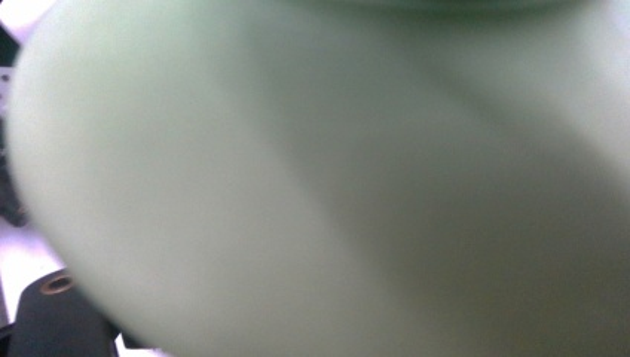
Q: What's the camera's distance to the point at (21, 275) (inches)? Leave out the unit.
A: 10.9
